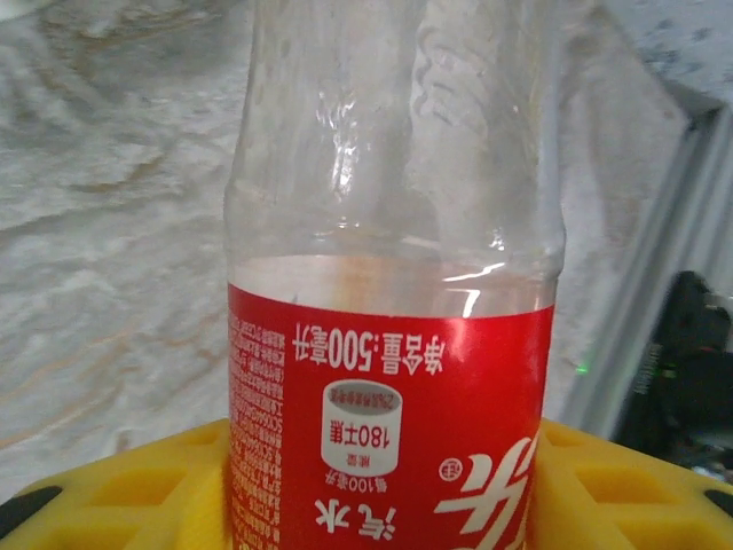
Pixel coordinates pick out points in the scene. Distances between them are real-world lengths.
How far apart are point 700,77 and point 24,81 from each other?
21.82 inches

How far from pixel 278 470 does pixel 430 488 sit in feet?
0.066

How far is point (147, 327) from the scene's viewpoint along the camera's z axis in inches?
7.49

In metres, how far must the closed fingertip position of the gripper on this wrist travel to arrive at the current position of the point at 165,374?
0.133

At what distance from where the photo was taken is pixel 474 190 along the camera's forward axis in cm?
6.1

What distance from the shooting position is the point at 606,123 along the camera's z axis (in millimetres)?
356

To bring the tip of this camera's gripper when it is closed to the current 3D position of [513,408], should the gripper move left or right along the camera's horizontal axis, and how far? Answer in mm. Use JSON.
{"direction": "right", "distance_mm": 18}

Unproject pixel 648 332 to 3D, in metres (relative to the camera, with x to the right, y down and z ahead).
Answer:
(0.210, 0.043, 0.339)

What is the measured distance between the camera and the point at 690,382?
0.984ft

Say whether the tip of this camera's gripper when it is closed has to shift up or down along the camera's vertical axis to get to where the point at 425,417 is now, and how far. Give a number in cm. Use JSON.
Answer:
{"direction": "up", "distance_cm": 1.7}

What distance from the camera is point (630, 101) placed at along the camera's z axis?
376mm

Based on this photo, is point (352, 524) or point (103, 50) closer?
point (352, 524)

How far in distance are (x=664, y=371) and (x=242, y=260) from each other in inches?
13.74

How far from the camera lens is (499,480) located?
61 mm

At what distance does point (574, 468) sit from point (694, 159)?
47.0cm

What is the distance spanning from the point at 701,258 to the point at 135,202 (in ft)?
1.418

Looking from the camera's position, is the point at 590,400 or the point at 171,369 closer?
the point at 171,369

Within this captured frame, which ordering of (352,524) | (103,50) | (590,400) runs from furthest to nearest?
(590,400) → (103,50) → (352,524)

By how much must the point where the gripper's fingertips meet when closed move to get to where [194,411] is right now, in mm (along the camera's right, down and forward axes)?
(-78, 24, 100)

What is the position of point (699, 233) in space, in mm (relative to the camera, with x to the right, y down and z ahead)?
(287, -37, 390)

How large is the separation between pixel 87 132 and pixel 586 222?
31.0cm

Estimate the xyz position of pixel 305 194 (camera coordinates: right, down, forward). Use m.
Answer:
(-0.009, -0.011, 0.061)

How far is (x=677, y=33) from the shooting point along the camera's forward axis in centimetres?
43.0

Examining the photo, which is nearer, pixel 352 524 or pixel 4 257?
pixel 352 524

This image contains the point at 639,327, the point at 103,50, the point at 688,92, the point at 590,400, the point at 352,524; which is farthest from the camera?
the point at 688,92

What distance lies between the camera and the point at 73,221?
0.606 ft

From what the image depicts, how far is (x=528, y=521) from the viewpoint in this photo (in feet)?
0.235
